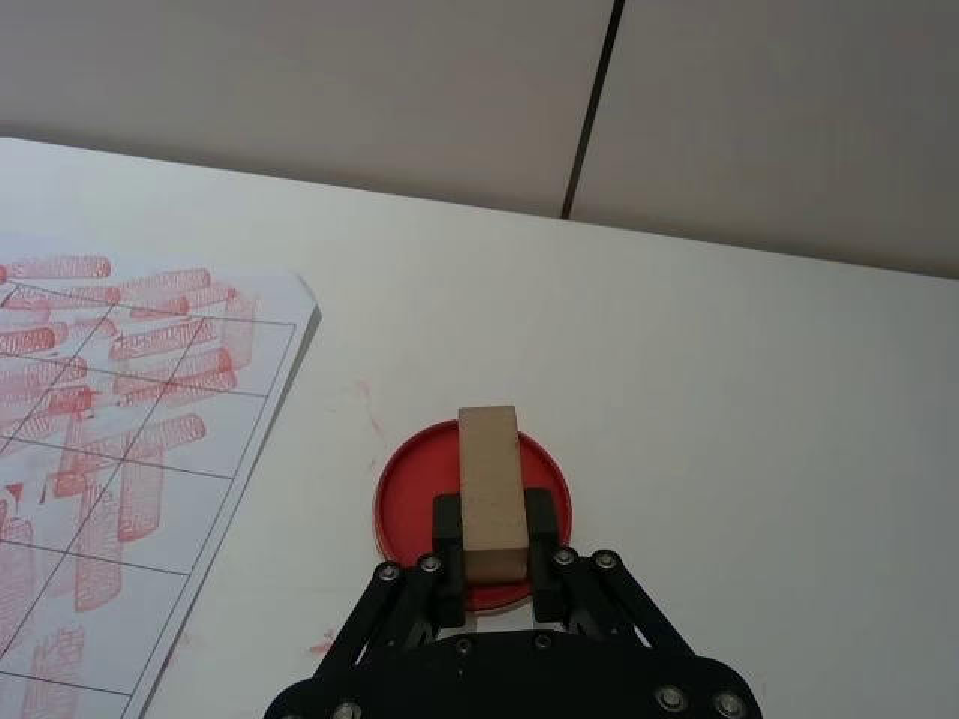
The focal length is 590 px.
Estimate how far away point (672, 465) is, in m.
0.22
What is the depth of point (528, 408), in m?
0.23
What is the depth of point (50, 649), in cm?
16.8
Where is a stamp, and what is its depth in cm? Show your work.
Pixel: (493, 487)
Edges: (488, 406), (497, 583)
Span in the image = √((497 − 488)² + (583 − 406)²) = 177 px
Actual span ≈ 5.1 cm
Depth = focal length × actual span ÷ span in the image = 590 × 5.1 ÷ 177 = 17.0 cm
